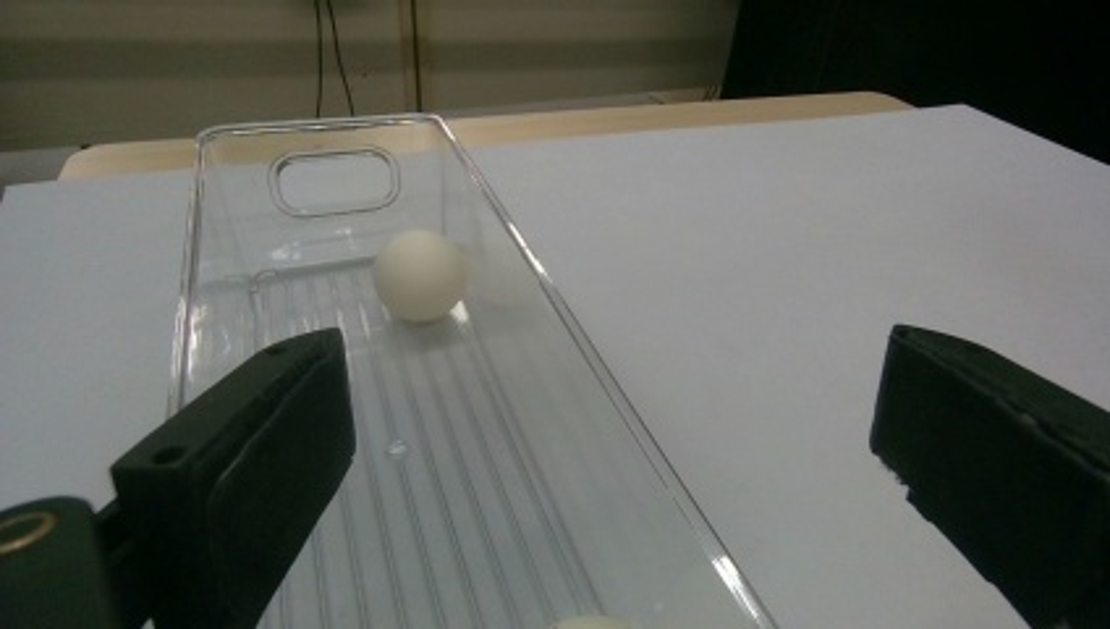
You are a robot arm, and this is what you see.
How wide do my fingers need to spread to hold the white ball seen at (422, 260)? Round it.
roughly 4 centimetres
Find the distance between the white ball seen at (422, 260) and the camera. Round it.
Close to 25 centimetres.
